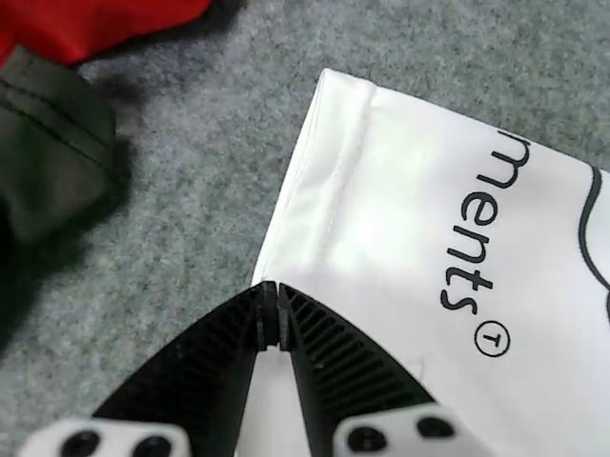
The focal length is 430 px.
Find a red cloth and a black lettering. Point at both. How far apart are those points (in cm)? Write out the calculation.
Red cloth: at (64, 30), depth ≈ 13.8 cm
Black lettering: at (486, 199), depth ≈ 14.4 cm
Gap in the image plane ≈ 14.7 cm
Depth gap = 14.4 − 13.8 = 0.6 cm
Straight-line distance = √(gap in the image plane² + depth gap²) = √(14.7² + 0.6²) = 14.7 cm
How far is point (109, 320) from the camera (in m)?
0.143
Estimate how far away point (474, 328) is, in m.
0.139
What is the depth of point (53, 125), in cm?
12.1
